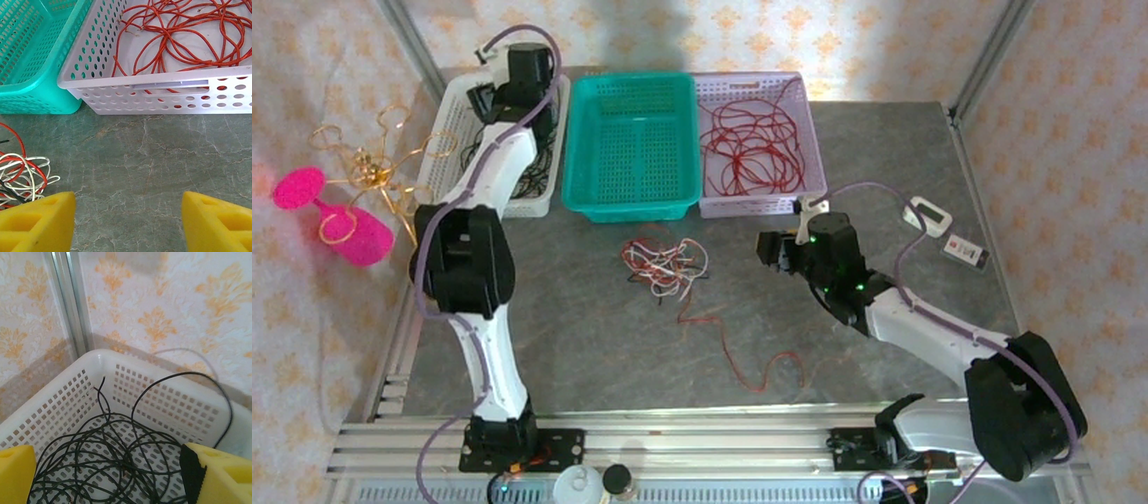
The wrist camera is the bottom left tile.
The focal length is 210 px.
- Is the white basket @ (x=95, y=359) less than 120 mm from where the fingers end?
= nope
